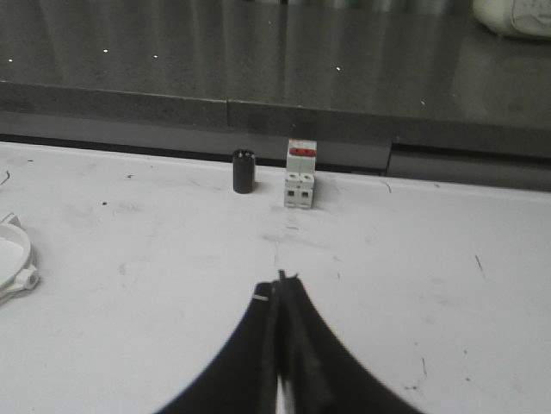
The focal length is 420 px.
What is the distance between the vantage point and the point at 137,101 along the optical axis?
0.573 m

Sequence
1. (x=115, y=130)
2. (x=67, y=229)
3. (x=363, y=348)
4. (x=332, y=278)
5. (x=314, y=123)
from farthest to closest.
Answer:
(x=115, y=130)
(x=314, y=123)
(x=67, y=229)
(x=332, y=278)
(x=363, y=348)

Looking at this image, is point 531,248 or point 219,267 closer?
point 219,267

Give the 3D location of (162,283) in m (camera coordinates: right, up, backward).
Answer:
(-0.110, -0.086, -0.422)

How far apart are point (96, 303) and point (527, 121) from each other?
550mm

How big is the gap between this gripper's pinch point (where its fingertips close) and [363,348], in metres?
0.284

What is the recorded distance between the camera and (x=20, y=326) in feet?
1.222

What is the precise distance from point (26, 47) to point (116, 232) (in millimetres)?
425

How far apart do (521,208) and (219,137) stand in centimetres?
41.7

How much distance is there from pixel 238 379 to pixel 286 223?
44.0 centimetres

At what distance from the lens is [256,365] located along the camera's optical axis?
74 millimetres

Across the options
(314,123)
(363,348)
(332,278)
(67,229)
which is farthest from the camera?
(314,123)

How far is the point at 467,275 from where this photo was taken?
17.83 inches

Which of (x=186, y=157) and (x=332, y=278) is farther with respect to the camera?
(x=186, y=157)

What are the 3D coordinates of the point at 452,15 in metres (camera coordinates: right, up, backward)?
(0.446, 0.451, -1.062)

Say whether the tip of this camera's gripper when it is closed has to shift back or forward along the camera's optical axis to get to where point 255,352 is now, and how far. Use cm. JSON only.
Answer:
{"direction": "back", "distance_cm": 3.8}

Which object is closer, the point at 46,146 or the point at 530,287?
the point at 530,287

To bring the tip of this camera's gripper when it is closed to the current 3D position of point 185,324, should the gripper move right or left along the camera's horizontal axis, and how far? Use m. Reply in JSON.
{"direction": "left", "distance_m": 0.081}

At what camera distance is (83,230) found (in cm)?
48.3

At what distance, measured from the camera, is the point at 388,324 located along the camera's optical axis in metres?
0.394

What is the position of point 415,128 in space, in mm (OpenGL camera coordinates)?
(185, 89, -551)

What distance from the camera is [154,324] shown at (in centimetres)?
38.2

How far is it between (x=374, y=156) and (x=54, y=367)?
1.487 ft

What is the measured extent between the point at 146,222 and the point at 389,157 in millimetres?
340

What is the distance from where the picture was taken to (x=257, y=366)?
7.4 cm

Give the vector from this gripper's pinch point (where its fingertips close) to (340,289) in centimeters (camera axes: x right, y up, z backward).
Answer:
(6.5, -6.1, -31.0)

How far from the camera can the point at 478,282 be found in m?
0.446
